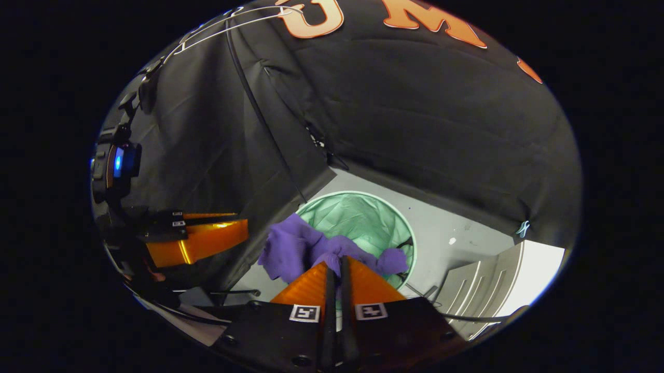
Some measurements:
Need depth of pixel 347,261 from the camera.
A. 0.370m B. 0.221m C. 0.132m D. 0.620m
C. 0.132m
What's the camera's distance to pixel 385,300?
A. 0.079m B. 0.246m C. 0.140m D. 0.045m
A. 0.079m
i need the depth for pixel 388,106
A. 0.159m B. 0.634m C. 1.266m D. 0.318m
B. 0.634m
